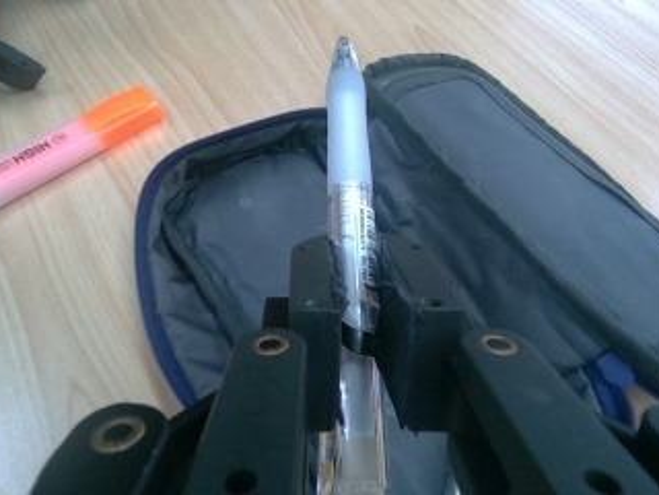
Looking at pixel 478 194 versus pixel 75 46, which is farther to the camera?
pixel 75 46

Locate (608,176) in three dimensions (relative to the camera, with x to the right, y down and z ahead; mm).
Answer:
(153, -39, 249)

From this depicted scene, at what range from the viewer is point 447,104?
25.2cm

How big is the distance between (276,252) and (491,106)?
0.502 ft

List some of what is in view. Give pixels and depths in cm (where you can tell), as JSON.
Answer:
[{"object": "open pencil case", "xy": [542, 207], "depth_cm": 21.5}, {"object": "pen", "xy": [351, 174]}]

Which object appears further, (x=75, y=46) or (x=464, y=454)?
(x=75, y=46)

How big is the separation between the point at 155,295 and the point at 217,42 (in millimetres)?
200

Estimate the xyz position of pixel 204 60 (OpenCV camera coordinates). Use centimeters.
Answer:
(-8.3, -12.3, 29.3)

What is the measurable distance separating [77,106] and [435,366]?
0.914 feet

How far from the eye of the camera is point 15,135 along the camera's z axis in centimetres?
25.4

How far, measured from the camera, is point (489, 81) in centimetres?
27.9

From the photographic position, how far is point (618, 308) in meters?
0.184

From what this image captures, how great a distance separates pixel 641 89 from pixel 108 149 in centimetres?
34.8

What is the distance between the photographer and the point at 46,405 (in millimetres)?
188

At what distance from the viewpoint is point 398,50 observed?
0.310 m

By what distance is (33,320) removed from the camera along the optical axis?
0.205 m

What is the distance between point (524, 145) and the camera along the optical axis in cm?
24.6

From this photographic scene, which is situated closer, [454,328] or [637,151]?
[454,328]
